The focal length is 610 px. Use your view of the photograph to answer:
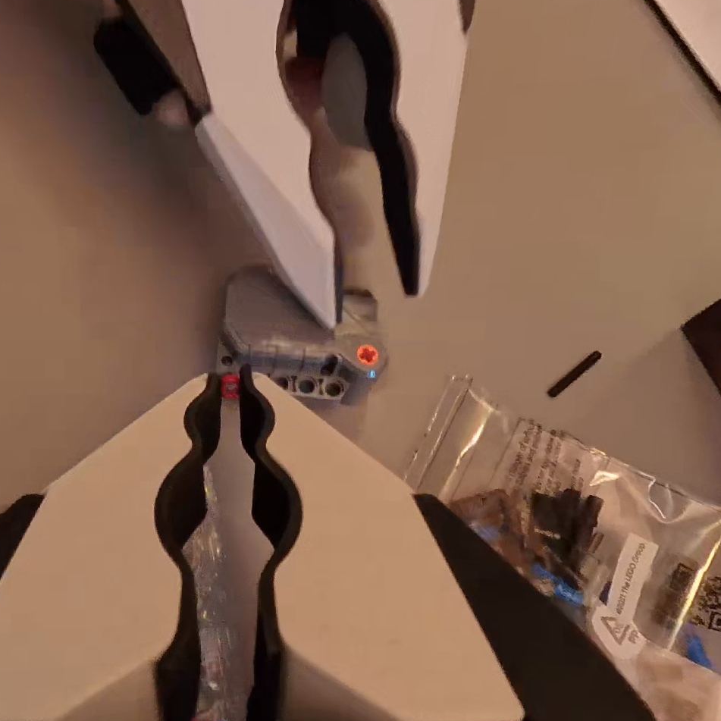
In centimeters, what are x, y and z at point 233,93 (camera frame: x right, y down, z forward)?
(-3.2, -6.2, 15.1)

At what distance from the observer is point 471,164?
10.17 inches

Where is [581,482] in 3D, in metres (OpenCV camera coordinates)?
(0.065, 0.041, 0.205)

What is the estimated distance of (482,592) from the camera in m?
0.08

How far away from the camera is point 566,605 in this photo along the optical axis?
0.18 meters

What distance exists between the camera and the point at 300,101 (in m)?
0.21

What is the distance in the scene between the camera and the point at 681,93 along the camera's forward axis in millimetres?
299

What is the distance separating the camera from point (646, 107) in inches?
11.48

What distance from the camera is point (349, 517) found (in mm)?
90

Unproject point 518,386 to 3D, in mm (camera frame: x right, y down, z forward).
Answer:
(49, 12, 222)

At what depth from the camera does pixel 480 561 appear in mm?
86

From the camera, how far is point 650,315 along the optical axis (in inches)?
9.69
